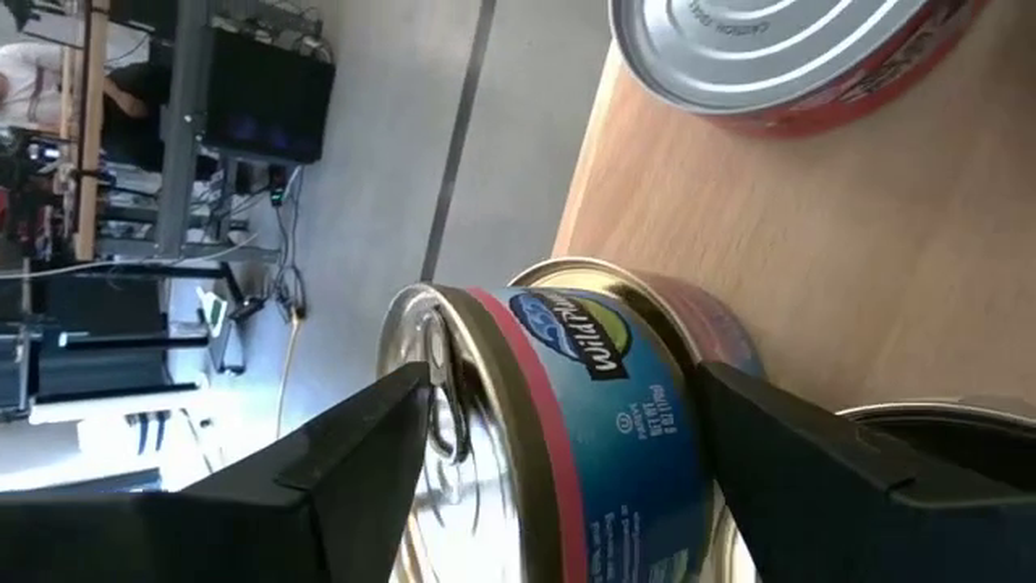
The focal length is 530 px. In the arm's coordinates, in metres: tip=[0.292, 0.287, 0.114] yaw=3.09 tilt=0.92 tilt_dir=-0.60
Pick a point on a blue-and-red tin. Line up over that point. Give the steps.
Blue-and-red tin: at (565, 404)
Where the gripper would land: (569, 388)
Gap right in the picture ~ 0.011 m
Gap up in the picture ~ -0.001 m
Picture right, in the arm's axes = (cos(yaw), sin(yaw)) = (cos(3.09), sin(3.09)) = (-0.999, 0.052)
Picture up, in the arm's axes = (-sin(yaw), cos(yaw)) = (-0.052, -0.999)
Move = gap right * picture right + gap up * picture up = 0.011 * (-0.999, 0.052) + (-0.001) * (-0.052, -0.999) = (-0.011, 0.002) m
Target = tip + move = (0.292, 0.287) + (-0.011, 0.002) = (0.281, 0.289) m
Length of the move = sqrt((-0.011)**2 + 0.002**2) = 0.011 m
Lined up before the move (within 0.02 m)? 0.011 < 0.02, so yes
